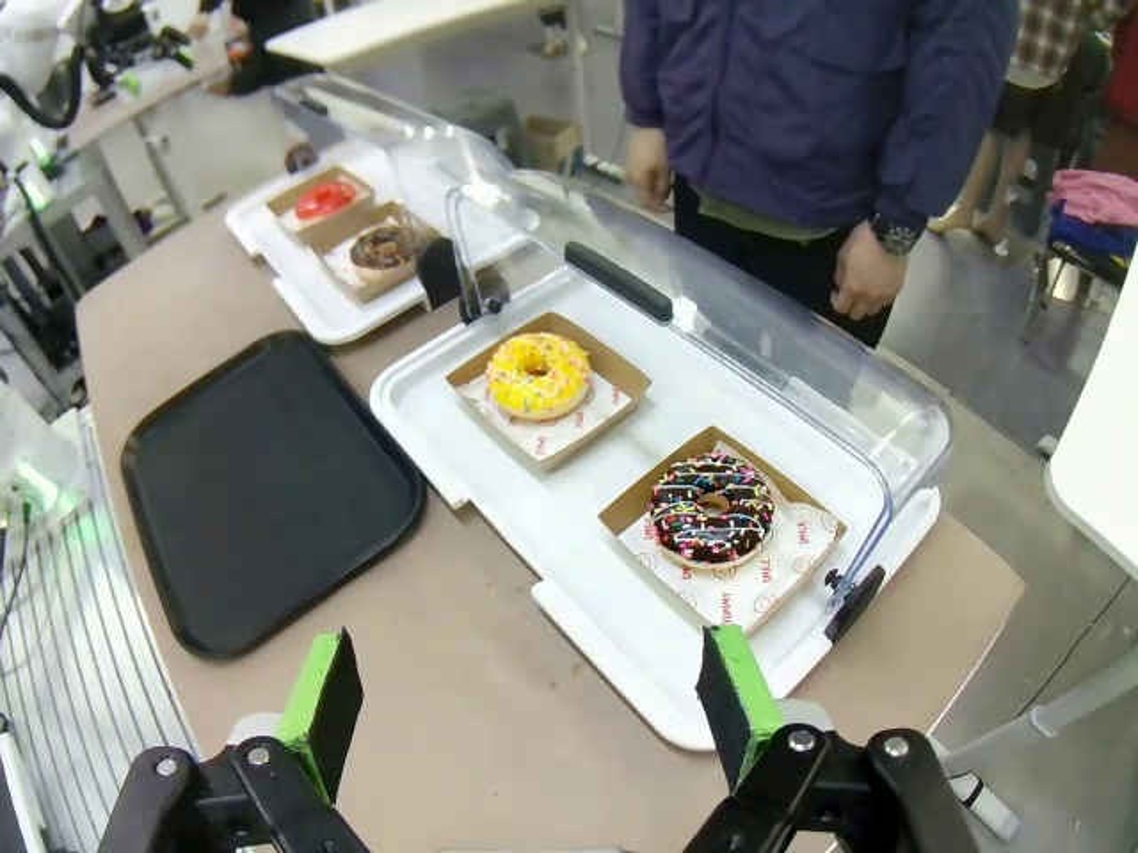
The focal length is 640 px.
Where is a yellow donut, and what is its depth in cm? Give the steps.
Location: (539, 372)
Edge pixels: (488, 375), (589, 375)
Span in the image = 589 - 488 = 101 px
Real span: about 9.0 cm
Depth = focal length * real span / span in the image = 640 * 9.0 / 101 = 57.0 cm
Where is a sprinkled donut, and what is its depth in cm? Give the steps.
Location: (697, 537)
Edge pixels: (654, 530), (771, 493)
Span in the image = sqrt((771 - 654)^2 + (530 - 493)^2) = 123 px
Real span: about 9.1 cm
Depth = focal length * real span / span in the image = 640 * 9.1 / 123 = 47.3 cm
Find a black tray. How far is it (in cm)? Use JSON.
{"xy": [271, 487], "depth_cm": 56.4}
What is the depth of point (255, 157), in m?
2.58
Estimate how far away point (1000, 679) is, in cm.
110.2
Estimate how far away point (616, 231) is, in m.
0.43
